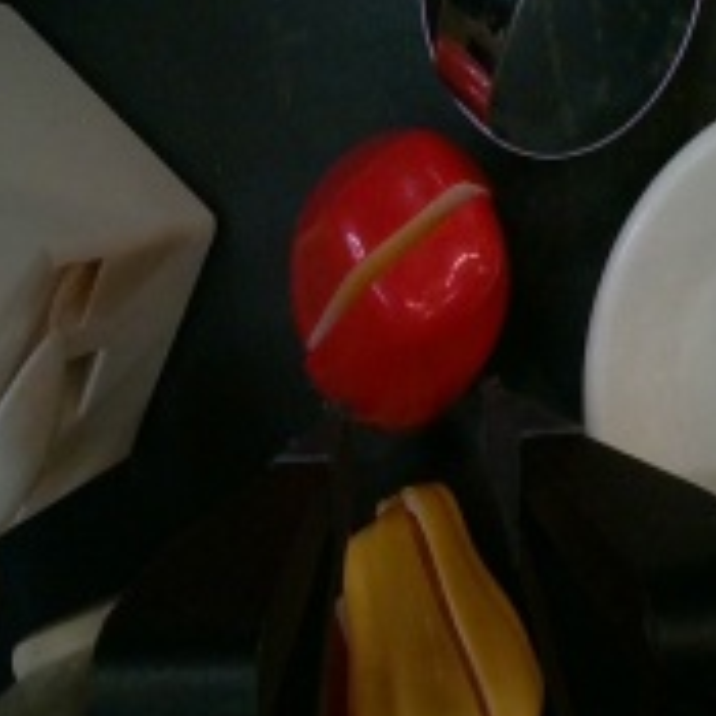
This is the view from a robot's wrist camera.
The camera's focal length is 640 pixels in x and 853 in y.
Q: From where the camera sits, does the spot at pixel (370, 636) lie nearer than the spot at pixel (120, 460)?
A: yes
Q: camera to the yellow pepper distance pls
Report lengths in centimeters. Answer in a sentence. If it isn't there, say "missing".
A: The camera is 15.8 cm from the yellow pepper.
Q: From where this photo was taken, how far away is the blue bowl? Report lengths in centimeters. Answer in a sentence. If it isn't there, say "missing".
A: missing
